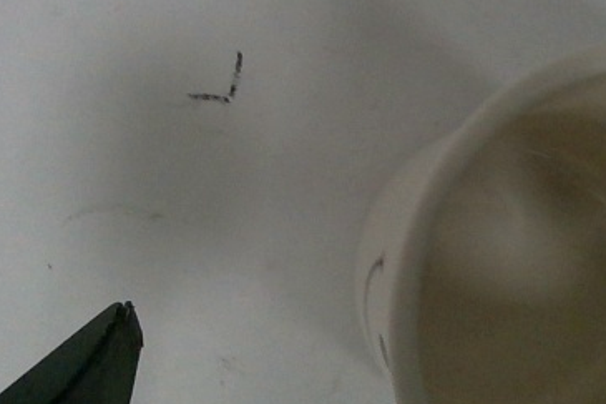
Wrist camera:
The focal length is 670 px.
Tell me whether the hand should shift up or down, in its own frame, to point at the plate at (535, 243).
In the gripper's frame, pointing straight at the plate at (535, 243) requires the gripper to move down.
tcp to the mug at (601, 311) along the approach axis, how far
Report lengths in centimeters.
To be level with the mug at (601, 311), the gripper must still advance 6 centimeters.
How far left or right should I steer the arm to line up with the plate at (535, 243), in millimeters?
The side offset from the fingertips to the plate at (535, 243) works out to 47 millimeters to the right.
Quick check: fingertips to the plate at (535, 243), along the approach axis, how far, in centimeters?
The gripper's remaining advance to be level with the plate at (535, 243) is 7 centimeters.
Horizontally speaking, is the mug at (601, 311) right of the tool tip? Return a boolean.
true
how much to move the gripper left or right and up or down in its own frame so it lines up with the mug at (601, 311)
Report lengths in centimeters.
The alignment correction needed for the mug at (601, 311) in the tool frame is 7 centimeters to the right and 6 centimeters down.
